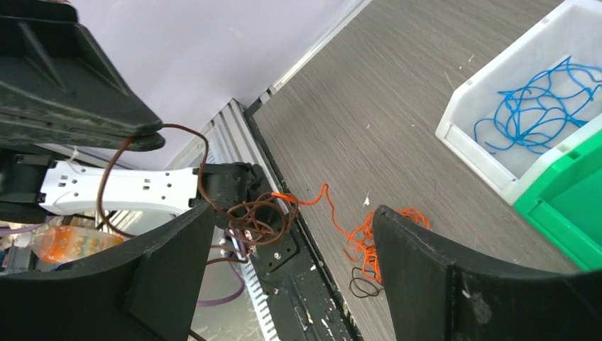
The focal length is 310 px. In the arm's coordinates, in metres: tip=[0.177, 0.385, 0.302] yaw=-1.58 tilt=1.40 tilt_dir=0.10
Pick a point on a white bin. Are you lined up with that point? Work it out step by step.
White bin: pixel (565, 35)
Going straight down, the gripper lands at: (425, 284)
Offset right in the image ≈ 0.201 m
Offset up in the image ≈ 0.225 m
Image right, in the arm's axes = (cos(yaw), sin(yaw)) = (cos(-1.58), sin(-1.58)) = (-0.009, -1.000)
Image up, in the arm's axes = (-sin(yaw), cos(yaw)) = (1.000, -0.009)
Move = offset right * image right + offset up * image up = 0.201 * (-0.009, -1.000) + 0.225 * (1.000, -0.009) = (0.223, -0.203) m
Target = tip + move = (0.177, 0.385) + (0.223, -0.203) = (0.400, 0.182) m
Length of the move = sqrt(0.223^2 + (-0.203)^2) = 0.302 m
Lined up (within 0.02 m)? 0.302 >= 0.02, so no
